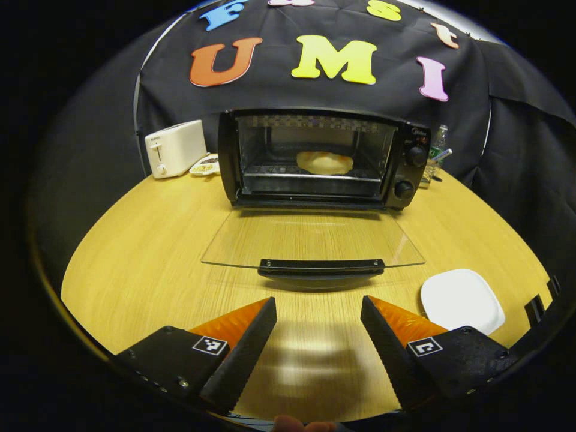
how far is it the point at (x=223, y=201) to the point at (x=441, y=300)
Answer in metres.
0.388 meters
Camera distance of the point at (x=223, y=201)? Answer in metres.
0.356 meters
What's the additional depth of the point at (x=381, y=224) compared with the point at (x=402, y=302)? Answer in metres.
0.119 meters
Straight-line distance, the point at (x=381, y=224) to the point at (x=402, y=302)? Answer in metres.
0.155 meters
distance the point at (x=270, y=362) and the point at (x=212, y=285)
Answer in metres.
0.117 meters
